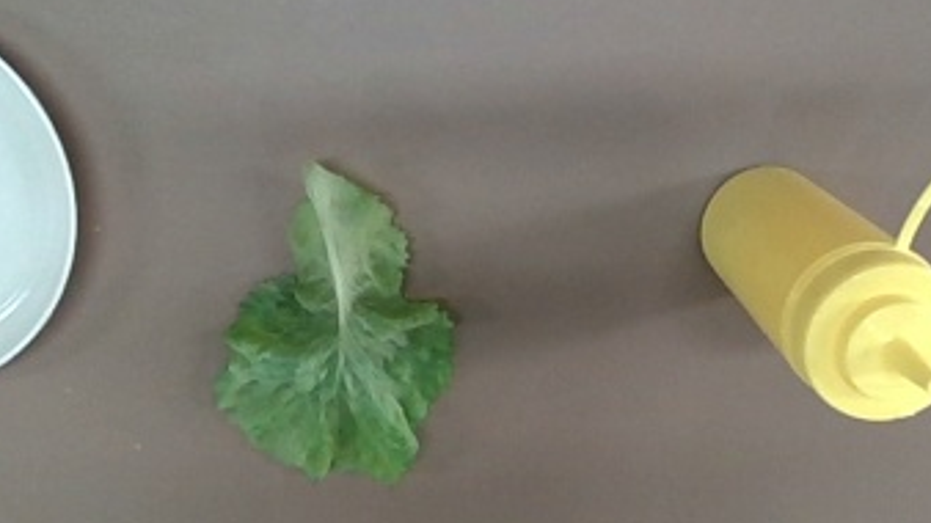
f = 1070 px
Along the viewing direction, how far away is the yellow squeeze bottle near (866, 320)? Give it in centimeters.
37.2 centimeters.
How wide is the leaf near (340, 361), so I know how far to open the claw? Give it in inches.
4.3 inches.
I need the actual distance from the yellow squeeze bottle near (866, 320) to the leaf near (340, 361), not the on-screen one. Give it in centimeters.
26.2 centimeters.
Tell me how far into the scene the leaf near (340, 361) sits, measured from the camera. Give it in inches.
21.0 inches.
